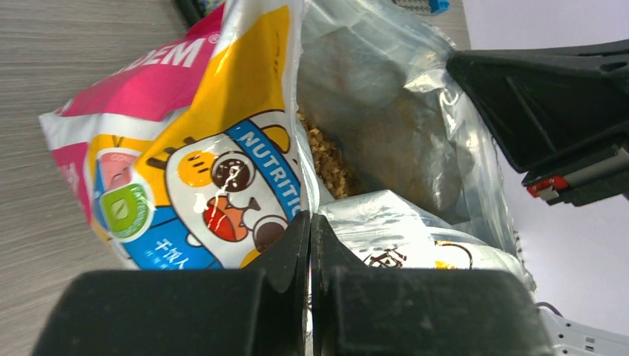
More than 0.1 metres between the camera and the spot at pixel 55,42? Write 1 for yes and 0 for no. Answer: 1
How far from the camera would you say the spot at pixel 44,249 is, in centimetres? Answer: About 27.4 centimetres
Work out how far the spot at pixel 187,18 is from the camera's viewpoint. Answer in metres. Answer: About 0.344 metres
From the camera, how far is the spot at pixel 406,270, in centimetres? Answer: About 3.4 centimetres
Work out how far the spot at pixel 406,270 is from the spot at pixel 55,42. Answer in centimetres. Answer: About 37.9 centimetres
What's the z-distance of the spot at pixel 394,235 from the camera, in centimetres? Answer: About 18.7 centimetres
